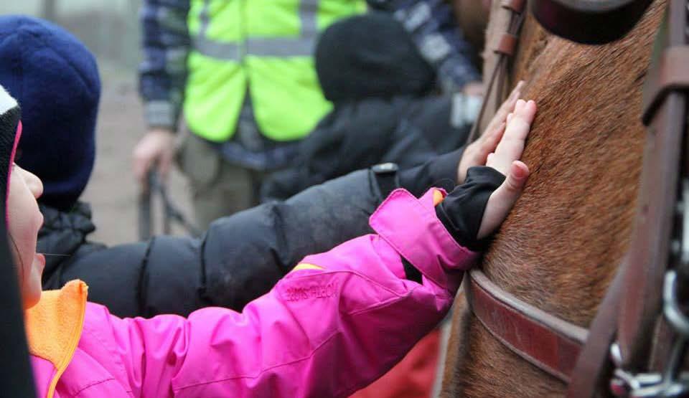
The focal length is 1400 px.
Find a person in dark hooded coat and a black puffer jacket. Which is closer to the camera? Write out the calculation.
Person in dark hooded coat: pixel (373, 106), depth ≈ 234.8 cm
Black puffer jacket: pixel (225, 245), depth ≈ 152.7 cm
Compare the depths: 152.7 < 234.8
Answer: black puffer jacket
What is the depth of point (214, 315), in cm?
137.6
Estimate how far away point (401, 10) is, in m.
2.490
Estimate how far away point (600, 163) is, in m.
1.096
